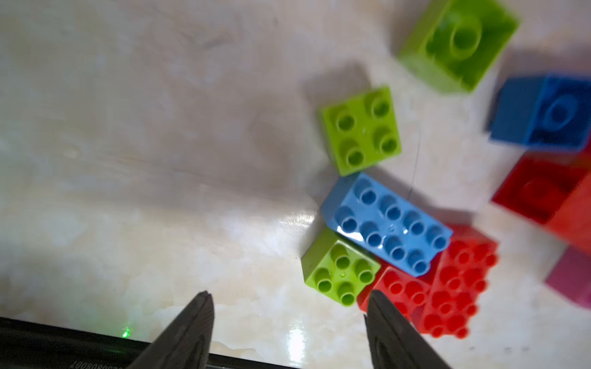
Tell me the distance from the camera to the long blue brick located at (386, 224). (in centimeters) Depth: 12.4 cm.
Does the camera see the spot at (540, 265) at a greater distance than the spot at (382, 70)? Write 1 for yes and 0 for no. 1
Can you tell how far the lime square located at (340, 267) is from the camera (centimeters)? 12.6 cm.
What's the depth to the spot at (393, 149) (centimeters)? Maybe 10.8 cm.
How far is the long blue brick located at (386, 224) from the spot at (349, 236) (centimeters)? I get 2.1 cm.
